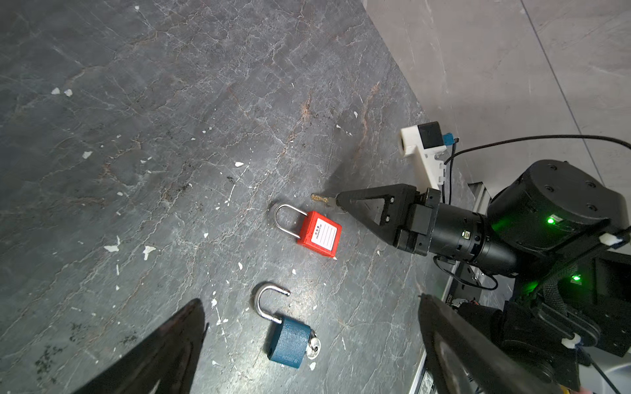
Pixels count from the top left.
Please report the offset of the blue padlock from the fingertips as a signed x, y, z triple in centimeters along the camera axes x right, y up, z backward.
Answer: [-2.0, -9.7, -13.3]
Estimate the position of the red lock with respect to the gripper's fingertips: three numbers x, y, z in centimeters, camera axes x right, y up, z backward.
Answer: [0.8, 0.1, -16.7]
